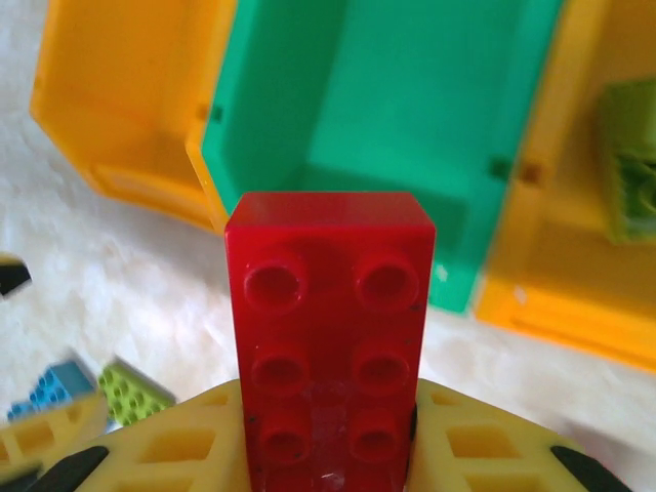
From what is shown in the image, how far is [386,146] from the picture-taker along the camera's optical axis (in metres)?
0.218

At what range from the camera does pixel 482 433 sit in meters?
0.069

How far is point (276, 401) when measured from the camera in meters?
0.070

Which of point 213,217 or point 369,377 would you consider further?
point 213,217

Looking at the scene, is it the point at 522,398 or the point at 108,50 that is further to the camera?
the point at 108,50

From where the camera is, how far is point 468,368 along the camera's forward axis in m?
0.205

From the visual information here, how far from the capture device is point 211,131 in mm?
168

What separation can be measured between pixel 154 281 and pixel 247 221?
9.86 inches

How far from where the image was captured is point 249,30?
6.38 inches

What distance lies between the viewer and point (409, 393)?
0.071 meters

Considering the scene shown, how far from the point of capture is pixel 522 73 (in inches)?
4.94

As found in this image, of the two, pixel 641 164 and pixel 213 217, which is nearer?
pixel 641 164

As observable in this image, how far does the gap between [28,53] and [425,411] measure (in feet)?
1.404

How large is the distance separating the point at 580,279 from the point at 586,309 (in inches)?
1.74

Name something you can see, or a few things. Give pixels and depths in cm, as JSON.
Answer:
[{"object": "lime lego", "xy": [630, 165], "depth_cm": 15.7}, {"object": "red lego", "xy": [330, 338], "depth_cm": 6.6}, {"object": "green bin", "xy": [411, 103], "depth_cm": 21.3}]

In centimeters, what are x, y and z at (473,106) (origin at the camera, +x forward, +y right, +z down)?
(20.2, 7.3, -7.3)

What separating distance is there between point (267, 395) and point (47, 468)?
111 mm

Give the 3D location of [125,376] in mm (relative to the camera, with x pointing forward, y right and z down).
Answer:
(284, -144, 90)
